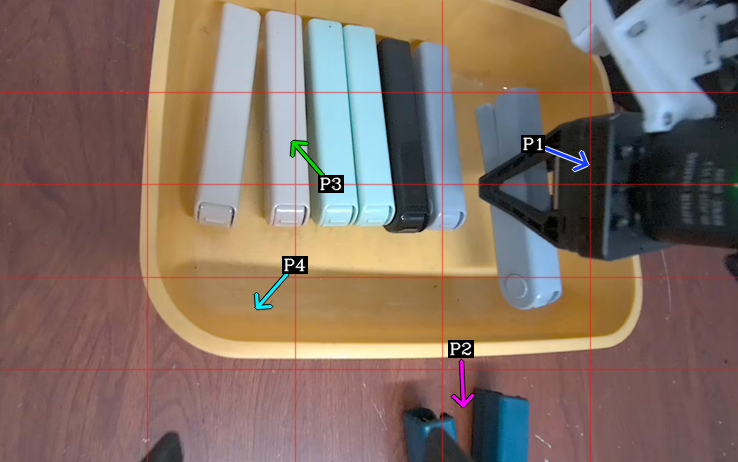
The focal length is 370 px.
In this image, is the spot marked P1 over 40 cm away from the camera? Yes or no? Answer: no
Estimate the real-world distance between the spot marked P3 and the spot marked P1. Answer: 16.7 cm
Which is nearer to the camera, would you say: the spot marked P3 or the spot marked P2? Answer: the spot marked P3
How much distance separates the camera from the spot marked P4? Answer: 24.6 cm
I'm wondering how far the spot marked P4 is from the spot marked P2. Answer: 18.1 cm
